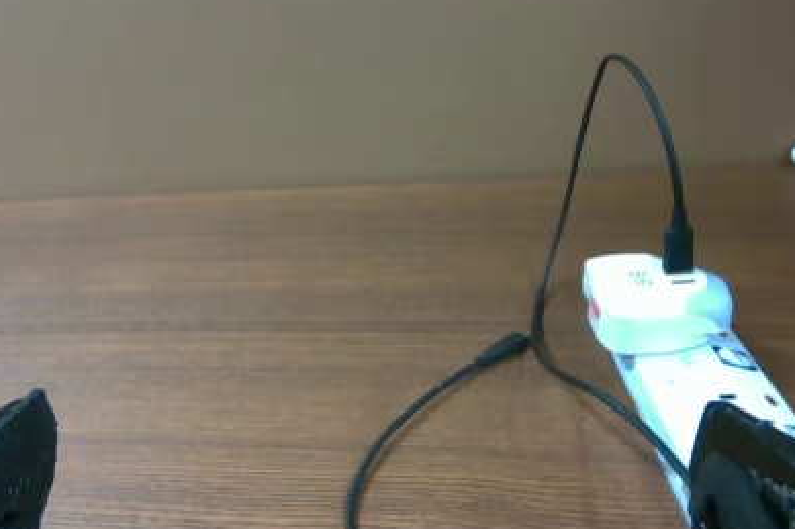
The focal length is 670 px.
Which half of the photo, right or left, would you crop off to keep the white adaptor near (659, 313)?
left

After flipping this image so left swaps with right, is the white adaptor on the left or right?
left

